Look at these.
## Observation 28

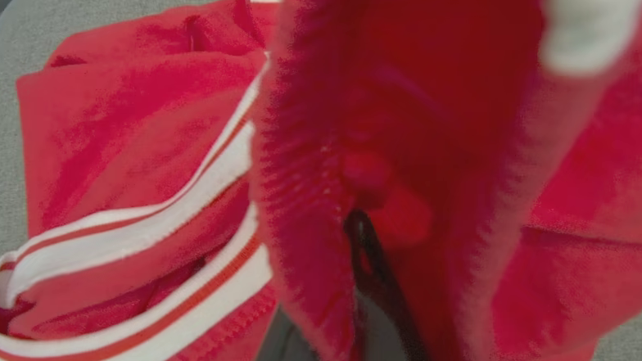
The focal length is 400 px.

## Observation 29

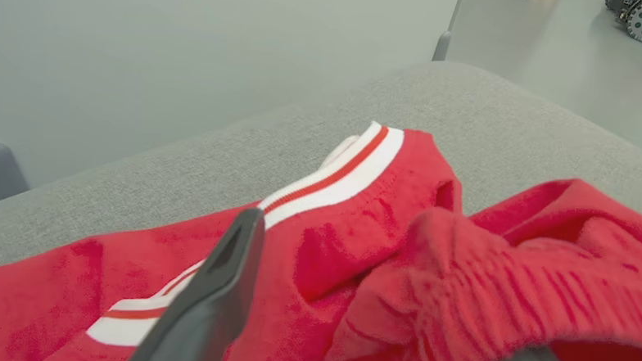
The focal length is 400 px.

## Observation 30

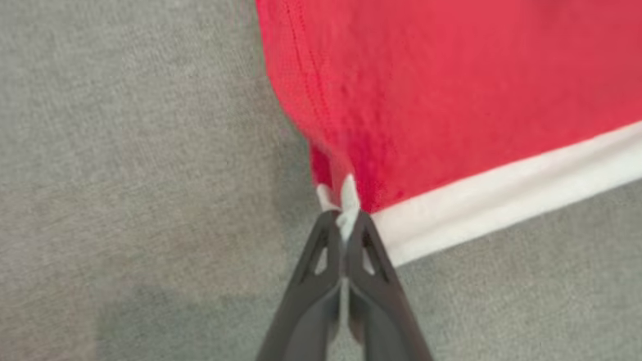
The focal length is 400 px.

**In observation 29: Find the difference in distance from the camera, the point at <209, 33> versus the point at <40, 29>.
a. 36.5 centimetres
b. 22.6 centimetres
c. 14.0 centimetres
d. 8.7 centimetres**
c

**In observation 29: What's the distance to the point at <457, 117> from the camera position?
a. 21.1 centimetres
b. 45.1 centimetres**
b

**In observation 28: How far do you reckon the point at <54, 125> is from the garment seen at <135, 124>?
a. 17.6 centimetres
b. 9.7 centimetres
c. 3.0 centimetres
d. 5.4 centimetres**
c

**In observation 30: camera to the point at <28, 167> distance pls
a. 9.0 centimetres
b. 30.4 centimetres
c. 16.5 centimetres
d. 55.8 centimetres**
c

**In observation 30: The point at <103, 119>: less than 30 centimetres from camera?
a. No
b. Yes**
b

